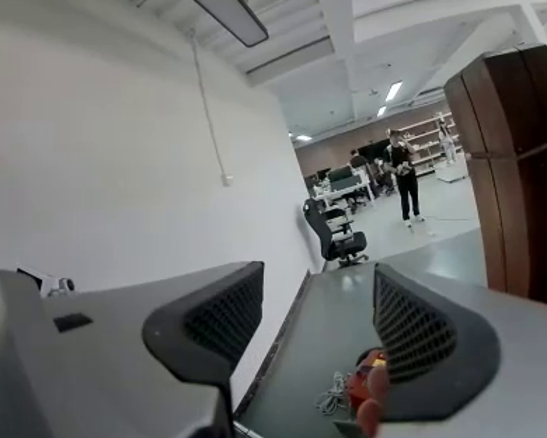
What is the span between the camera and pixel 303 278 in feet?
7.852

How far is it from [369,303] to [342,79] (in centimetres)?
346.3

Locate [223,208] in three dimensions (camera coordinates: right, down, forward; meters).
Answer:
(-0.355, -0.068, 1.554)

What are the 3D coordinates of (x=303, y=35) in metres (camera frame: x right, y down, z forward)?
(0.228, -1.892, 1.682)

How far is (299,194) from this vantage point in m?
3.008

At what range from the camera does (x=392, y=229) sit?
10.995ft

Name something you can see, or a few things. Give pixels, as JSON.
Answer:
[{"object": "canister", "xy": [366, 375]}]

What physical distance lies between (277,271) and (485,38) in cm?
497.1

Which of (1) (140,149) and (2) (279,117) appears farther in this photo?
(2) (279,117)

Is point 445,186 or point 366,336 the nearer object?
point 366,336

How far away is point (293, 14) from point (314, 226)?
2296mm

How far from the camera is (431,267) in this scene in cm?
164.4

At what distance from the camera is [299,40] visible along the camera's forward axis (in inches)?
69.17

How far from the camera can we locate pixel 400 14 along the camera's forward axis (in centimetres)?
127.5

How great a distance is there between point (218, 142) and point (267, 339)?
1519 mm

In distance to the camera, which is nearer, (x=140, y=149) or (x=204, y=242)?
(x=140, y=149)

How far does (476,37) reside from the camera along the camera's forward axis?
5.293 ft

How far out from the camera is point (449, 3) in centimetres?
97.8
